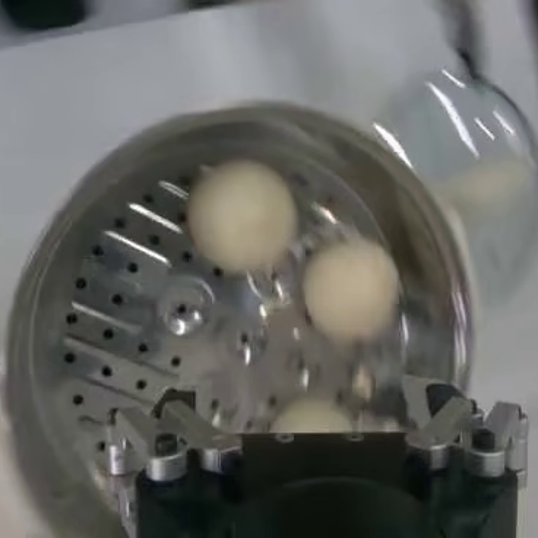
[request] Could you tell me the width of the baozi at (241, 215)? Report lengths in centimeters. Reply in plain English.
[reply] A gripper closing on the baozi at (241, 215) needs an opening of about 7.3cm.
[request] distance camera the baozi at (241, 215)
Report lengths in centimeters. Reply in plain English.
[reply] From the lens, the baozi at (241, 215) is about 30.5cm away.
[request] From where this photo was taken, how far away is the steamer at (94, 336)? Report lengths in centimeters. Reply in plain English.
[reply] From the lens, the steamer at (94, 336) is about 31.2cm away.
